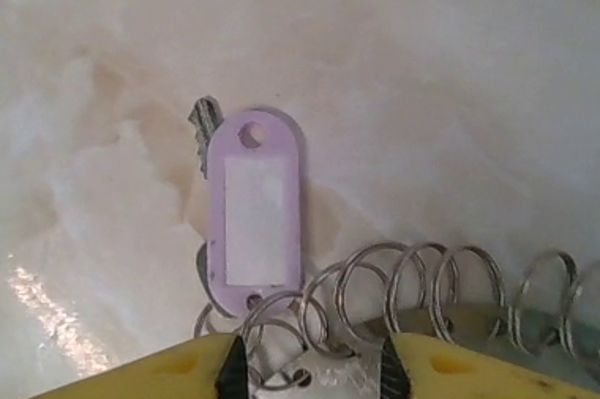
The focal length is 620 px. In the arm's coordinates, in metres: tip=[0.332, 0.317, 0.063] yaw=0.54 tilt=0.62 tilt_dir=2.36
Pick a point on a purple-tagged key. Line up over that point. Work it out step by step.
Purple-tagged key: at (253, 158)
Where the gripper would land: (352, 313)
Error right in the picture ≈ -0.024 m
Error up in the picture ≈ 0.036 m
Picture right, in the arm's axes = (cos(yaw), sin(yaw)) = (cos(0.54), sin(0.54)) = (0.858, 0.514)
Picture up, in the arm's axes = (-sin(yaw), cos(yaw)) = (-0.514, 0.858)
Move = error right × picture right + error up × picture up = -0.024 × (0.858, 0.514) + 0.036 × (-0.514, 0.858) = (-0.039, 0.019) m
Goal = tip + move = (0.332, 0.317) + (-0.039, 0.019) = (0.293, 0.336) m
Length of the move = √((-0.039)² + 0.019²) = 0.043 m
Lined up before the move (within 0.02 m)? 0.043 ≥ 0.02, so no
